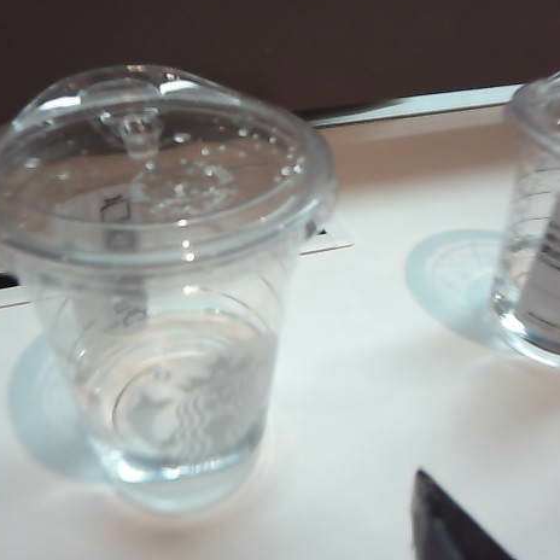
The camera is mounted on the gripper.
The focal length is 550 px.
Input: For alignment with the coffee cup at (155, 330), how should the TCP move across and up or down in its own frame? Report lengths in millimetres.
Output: Left: 40 mm, down: 81 mm.
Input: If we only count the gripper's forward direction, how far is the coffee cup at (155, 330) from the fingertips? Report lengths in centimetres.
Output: Approximately 16.3 cm.
